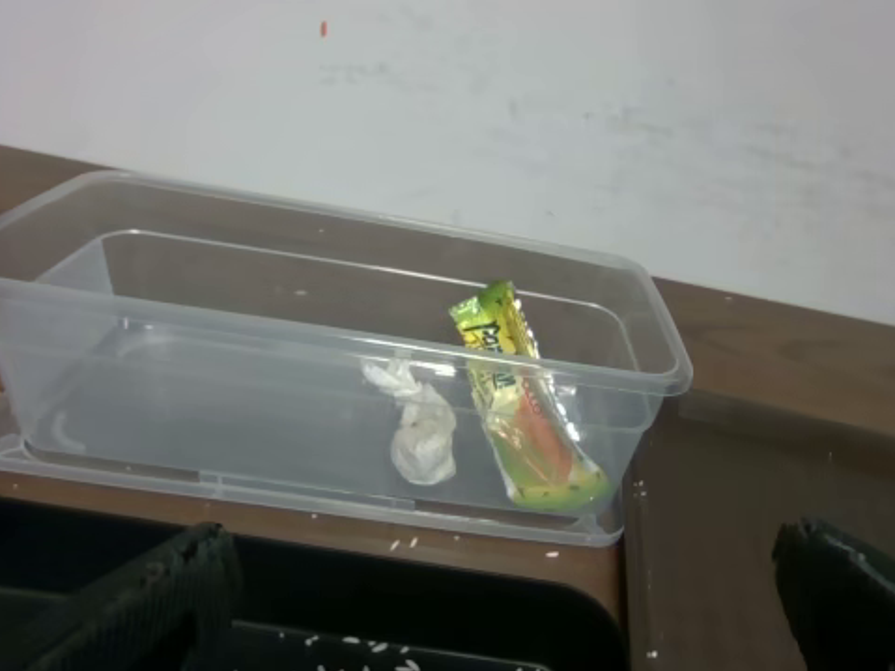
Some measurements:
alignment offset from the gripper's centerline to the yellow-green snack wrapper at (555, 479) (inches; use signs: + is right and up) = (1.0, -4.9)
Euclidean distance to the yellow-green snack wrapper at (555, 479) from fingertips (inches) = 8.4
